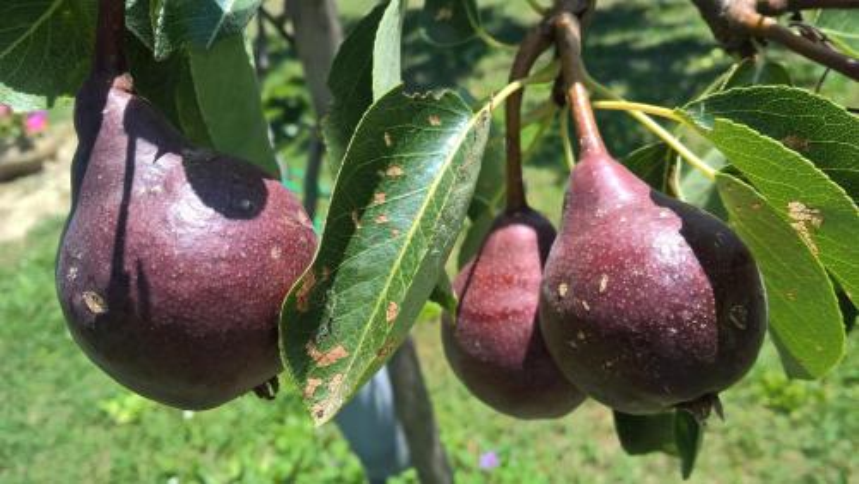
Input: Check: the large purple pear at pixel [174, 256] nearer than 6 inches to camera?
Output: no
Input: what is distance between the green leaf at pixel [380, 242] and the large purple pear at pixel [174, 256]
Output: 2.0 inches
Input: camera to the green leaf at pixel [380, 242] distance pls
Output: 14.8 inches
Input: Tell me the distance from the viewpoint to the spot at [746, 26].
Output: 17.5 inches
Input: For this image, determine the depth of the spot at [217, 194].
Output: 14.6 inches
